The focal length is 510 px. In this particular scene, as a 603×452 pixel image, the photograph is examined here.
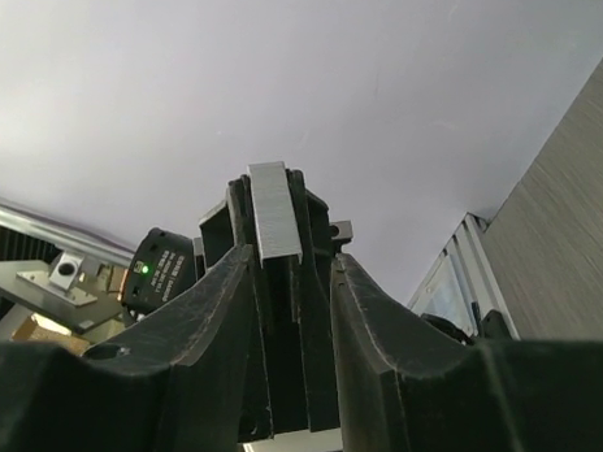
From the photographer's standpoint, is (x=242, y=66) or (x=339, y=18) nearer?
(x=339, y=18)

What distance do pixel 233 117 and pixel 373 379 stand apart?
69.6cm

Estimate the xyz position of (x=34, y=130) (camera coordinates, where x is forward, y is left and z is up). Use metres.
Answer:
(0.765, 0.409, 0.146)

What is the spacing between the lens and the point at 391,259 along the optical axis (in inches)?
33.49

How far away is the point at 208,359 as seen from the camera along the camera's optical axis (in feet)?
0.26

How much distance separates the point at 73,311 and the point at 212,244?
2.192 feet

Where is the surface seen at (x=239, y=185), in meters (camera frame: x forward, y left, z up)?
(0.170, 0.021, 0.014)

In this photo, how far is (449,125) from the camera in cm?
71.0

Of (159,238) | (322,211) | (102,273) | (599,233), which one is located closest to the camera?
(322,211)

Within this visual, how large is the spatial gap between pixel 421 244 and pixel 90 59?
57.4cm

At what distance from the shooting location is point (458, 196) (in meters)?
0.77

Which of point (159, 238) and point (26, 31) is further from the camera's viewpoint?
point (26, 31)

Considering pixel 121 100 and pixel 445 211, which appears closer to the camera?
pixel 121 100

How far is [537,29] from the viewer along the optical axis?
625mm

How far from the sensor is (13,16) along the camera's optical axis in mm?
675

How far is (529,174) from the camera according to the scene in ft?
2.14

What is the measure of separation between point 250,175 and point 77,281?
2.591 ft

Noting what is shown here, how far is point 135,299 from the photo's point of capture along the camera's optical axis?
311 mm

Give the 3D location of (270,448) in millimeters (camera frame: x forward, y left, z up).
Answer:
(238, 14, -102)

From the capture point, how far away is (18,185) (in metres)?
0.82

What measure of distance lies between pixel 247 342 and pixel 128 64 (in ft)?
2.16

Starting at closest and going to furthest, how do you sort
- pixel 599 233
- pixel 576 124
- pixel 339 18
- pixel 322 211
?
pixel 322 211 → pixel 599 233 → pixel 576 124 → pixel 339 18

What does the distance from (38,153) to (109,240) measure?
0.18 meters
